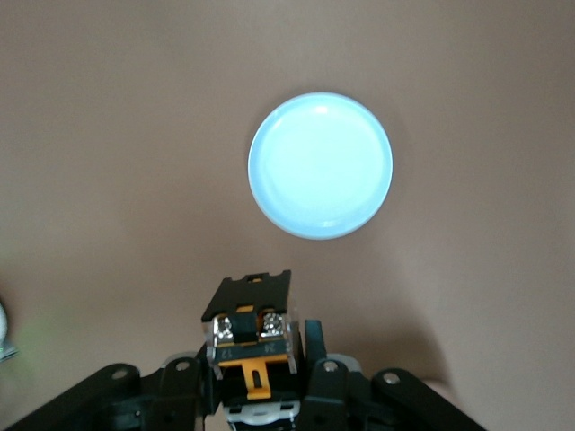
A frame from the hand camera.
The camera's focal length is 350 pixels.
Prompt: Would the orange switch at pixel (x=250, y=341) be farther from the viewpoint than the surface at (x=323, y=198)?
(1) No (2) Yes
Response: 1

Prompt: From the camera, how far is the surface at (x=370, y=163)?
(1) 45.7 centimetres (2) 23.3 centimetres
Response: 1

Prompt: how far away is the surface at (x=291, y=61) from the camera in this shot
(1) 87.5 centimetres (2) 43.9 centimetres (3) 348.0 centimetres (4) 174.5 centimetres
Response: 2

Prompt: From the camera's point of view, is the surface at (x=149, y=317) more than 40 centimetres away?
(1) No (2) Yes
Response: 2

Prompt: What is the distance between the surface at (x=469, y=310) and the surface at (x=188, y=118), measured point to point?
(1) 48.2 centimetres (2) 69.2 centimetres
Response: 1

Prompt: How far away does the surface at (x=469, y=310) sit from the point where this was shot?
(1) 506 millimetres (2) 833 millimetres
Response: 1

